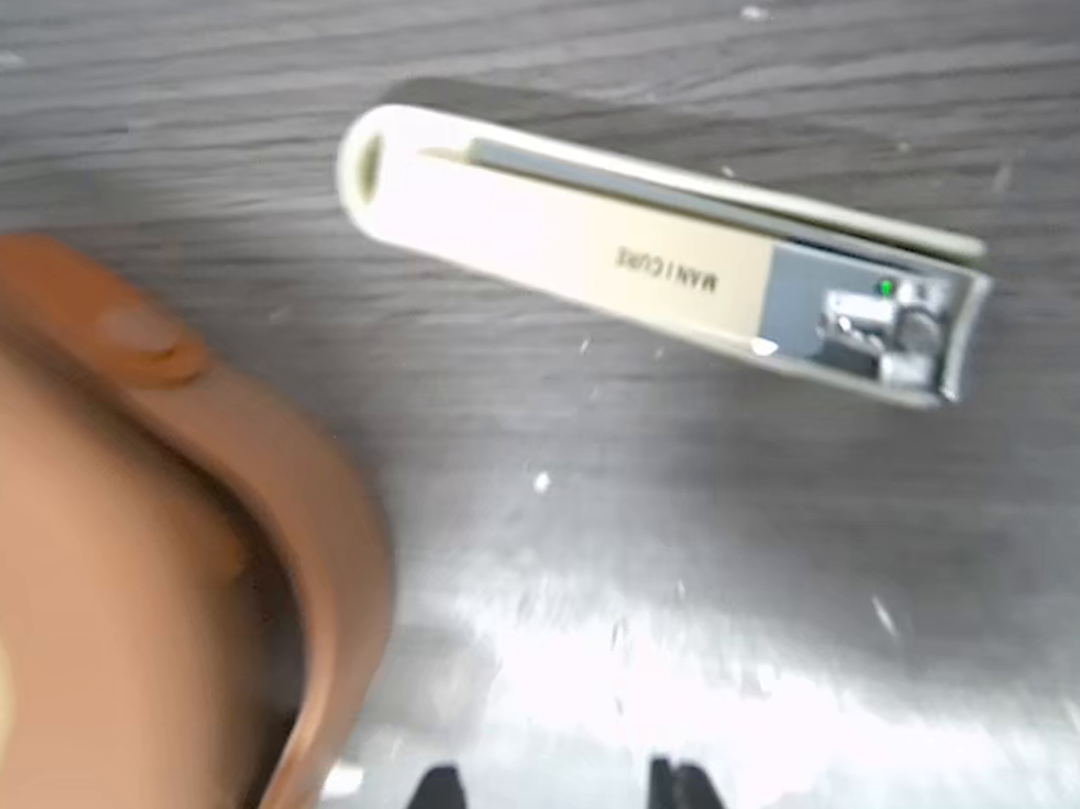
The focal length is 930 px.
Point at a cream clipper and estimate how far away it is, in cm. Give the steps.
Position in the image: (650, 261)
Edge pixels: (337, 158), (976, 332)
Size in the image = √((976 - 337)² + (332 - 158)²) = 662 px
Physical size ≈ 9.3 cm
Distance from the camera = focal length · physical size / size in the image = 930 · 9.3 / 662 = 13.1 cm
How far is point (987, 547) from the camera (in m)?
0.122
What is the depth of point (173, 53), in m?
0.154
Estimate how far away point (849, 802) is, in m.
0.131
